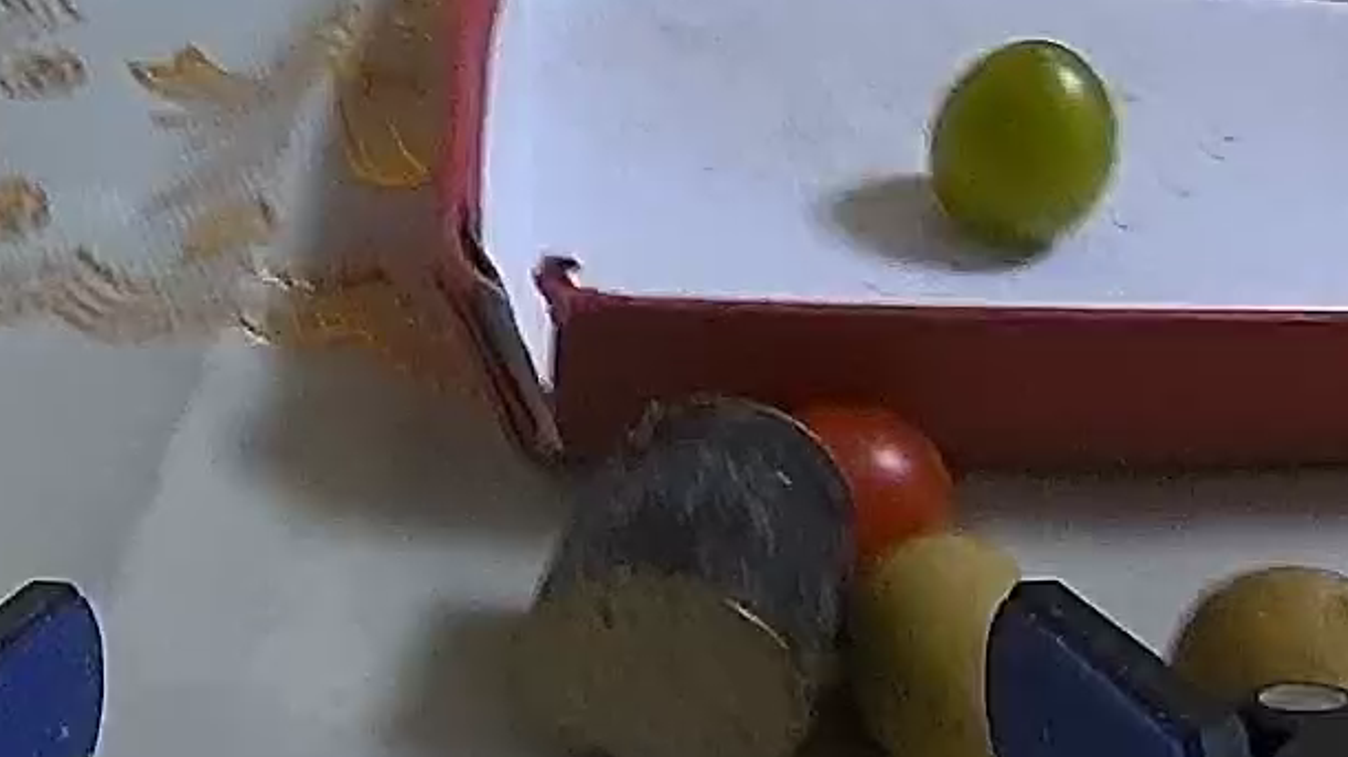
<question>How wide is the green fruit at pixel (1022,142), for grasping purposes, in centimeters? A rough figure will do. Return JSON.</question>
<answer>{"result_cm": 4}</answer>
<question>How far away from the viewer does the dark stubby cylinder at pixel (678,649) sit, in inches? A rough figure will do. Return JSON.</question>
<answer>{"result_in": 7}</answer>
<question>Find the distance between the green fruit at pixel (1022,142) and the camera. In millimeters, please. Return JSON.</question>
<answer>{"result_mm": 269}</answer>
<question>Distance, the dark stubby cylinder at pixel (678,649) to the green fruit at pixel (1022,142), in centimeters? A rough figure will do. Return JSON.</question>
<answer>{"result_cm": 13}</answer>
